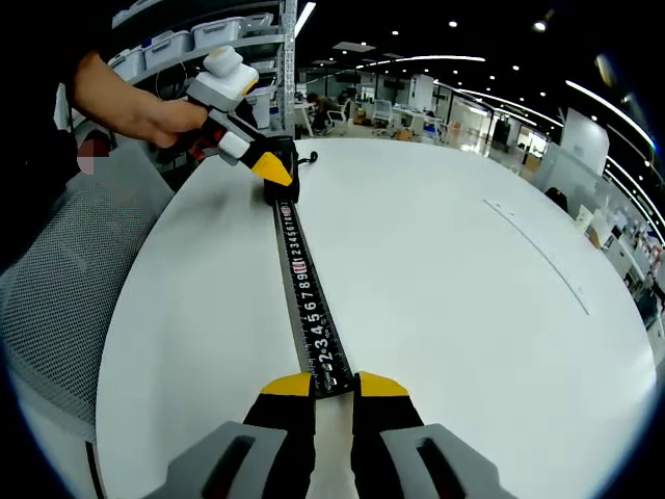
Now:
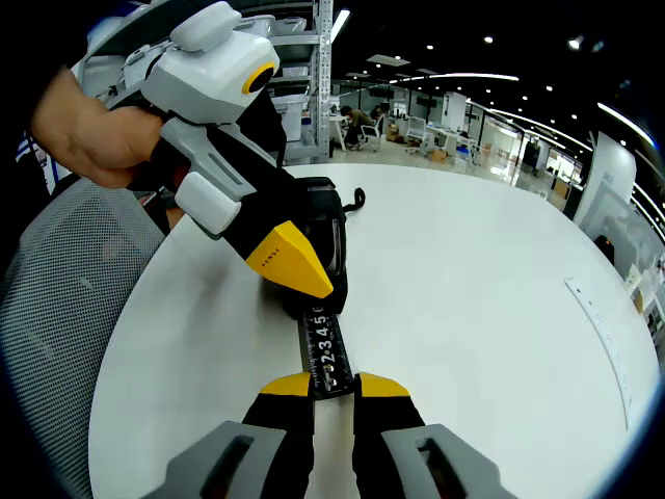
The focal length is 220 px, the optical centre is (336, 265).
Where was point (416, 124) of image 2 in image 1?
[382, 106]
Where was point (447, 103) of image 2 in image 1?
[414, 85]
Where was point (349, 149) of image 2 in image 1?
[316, 134]
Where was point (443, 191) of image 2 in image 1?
[382, 151]
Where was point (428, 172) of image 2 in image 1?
[375, 140]
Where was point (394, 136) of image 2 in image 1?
[361, 119]
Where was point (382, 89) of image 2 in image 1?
[349, 75]
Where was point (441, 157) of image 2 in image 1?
[407, 136]
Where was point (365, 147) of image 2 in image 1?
[332, 131]
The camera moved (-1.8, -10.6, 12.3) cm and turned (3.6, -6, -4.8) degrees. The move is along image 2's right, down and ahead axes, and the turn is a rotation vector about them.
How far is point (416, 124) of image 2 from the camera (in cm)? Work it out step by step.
Match in image 1: (382, 106)
Lens distortion: too large to triangulate
Depth by eye: about 398.2 cm
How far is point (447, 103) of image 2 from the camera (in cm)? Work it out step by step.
Match in image 1: (414, 85)
Lens distortion: too large to triangulate
Depth by eye: about 415.7 cm
